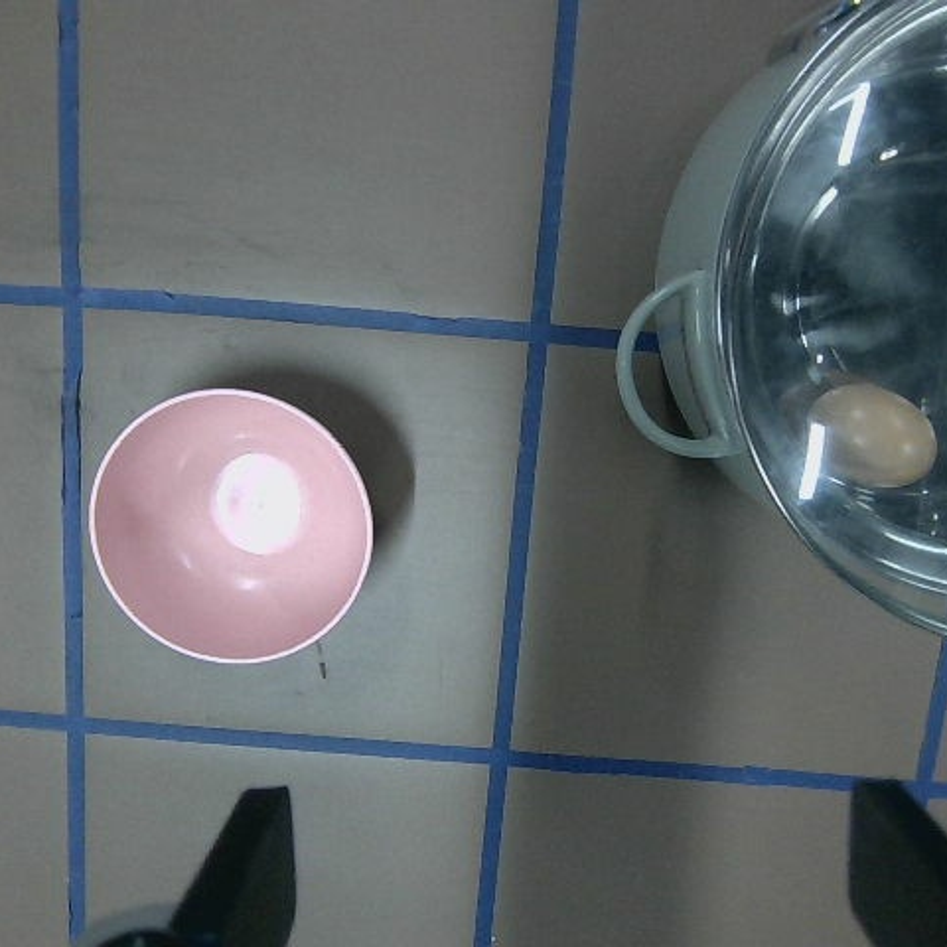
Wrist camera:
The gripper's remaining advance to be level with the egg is 246 mm.
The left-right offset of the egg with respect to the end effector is 154 mm right.
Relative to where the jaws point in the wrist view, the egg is 51 mm up.
